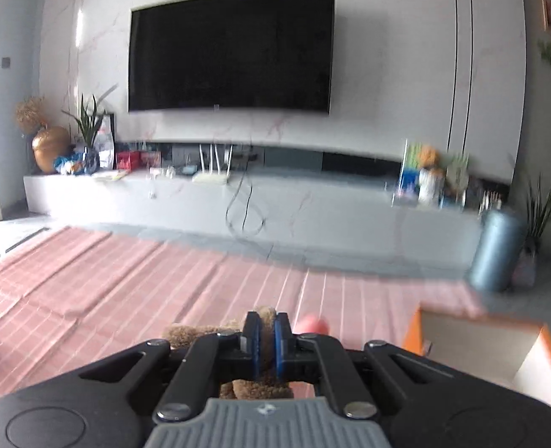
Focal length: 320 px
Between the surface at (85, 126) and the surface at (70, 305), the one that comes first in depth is the surface at (70, 305).
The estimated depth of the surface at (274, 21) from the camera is 1.42 meters.
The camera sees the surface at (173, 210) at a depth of 1.77 meters.
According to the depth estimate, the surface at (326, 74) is 1.48 meters from the camera.
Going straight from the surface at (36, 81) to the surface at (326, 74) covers 2.32 meters.
